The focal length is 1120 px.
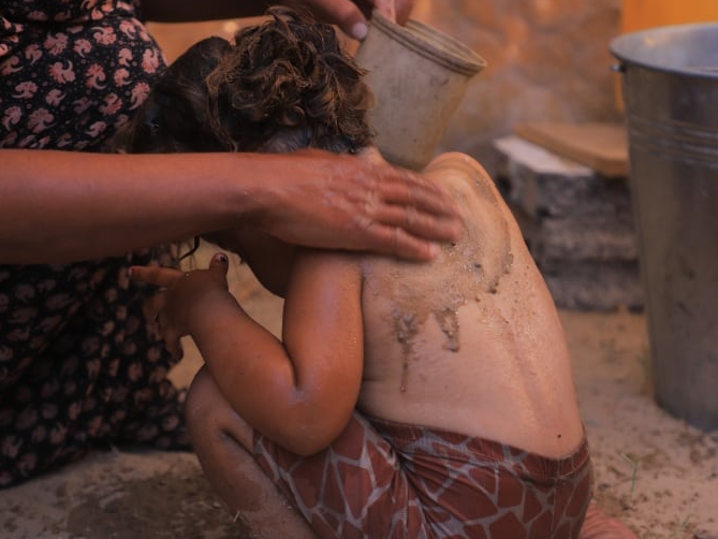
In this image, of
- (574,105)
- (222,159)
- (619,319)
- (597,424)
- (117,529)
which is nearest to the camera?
(222,159)

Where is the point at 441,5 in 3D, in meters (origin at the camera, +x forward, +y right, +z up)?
(3.74, 0.27, 0.88)

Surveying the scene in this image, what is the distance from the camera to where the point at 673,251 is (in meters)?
2.39

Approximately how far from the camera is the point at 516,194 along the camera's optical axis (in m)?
3.41

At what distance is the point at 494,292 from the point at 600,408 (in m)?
1.01

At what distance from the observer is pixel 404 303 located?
1617 mm

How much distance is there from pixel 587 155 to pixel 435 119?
1212 mm

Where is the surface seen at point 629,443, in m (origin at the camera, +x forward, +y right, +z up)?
(2.40, 0.58, -0.37)

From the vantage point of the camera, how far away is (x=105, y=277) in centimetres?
218

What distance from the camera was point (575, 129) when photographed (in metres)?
3.55

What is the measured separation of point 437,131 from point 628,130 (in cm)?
56

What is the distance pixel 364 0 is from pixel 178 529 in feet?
3.63

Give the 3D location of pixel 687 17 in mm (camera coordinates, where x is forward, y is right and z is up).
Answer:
(3008, 877, 672)

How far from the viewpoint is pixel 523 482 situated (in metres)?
1.63

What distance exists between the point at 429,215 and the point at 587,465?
0.47 metres

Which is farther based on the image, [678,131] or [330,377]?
[678,131]

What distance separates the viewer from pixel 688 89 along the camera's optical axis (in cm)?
221

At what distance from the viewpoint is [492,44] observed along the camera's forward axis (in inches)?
148

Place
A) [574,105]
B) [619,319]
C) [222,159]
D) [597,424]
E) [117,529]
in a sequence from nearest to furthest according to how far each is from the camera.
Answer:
[222,159] → [117,529] → [597,424] → [619,319] → [574,105]

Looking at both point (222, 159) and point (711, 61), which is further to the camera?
point (711, 61)

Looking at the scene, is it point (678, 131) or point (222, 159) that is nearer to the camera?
point (222, 159)

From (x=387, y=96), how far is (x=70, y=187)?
76cm

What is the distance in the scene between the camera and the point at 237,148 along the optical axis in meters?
1.70
